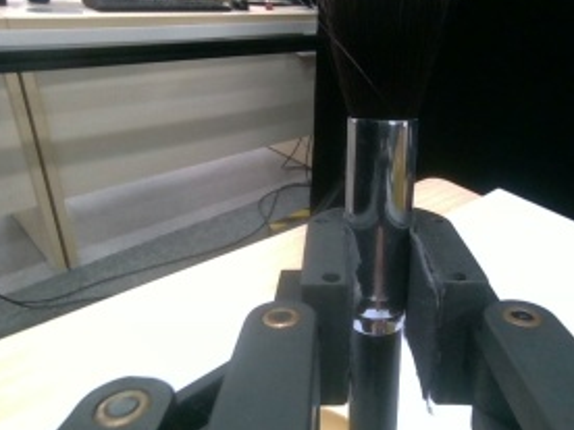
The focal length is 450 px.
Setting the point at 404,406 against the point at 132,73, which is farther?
the point at 132,73

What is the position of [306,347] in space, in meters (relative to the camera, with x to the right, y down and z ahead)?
(0.003, 0.019, 0.063)

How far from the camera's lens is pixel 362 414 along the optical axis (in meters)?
0.092

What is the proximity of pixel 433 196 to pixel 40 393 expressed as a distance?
484 mm

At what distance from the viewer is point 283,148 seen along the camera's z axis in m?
2.063

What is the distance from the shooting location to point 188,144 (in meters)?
1.549

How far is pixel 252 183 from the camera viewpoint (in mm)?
1978

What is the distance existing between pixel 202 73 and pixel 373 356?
1.494 meters

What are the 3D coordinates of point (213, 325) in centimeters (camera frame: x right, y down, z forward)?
(-5.7, 8.6, 35.8)

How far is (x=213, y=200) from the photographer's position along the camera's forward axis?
1850mm

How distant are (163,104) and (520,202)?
1158 mm

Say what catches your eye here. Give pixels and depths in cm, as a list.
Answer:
- shiny metal ferrule (381,212): 8.8 cm

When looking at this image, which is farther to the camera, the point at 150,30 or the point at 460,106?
the point at 460,106

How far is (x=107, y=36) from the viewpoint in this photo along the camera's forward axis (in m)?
0.953

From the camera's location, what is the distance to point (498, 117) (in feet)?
3.503

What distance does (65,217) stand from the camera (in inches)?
54.48

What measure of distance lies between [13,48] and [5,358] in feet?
2.154
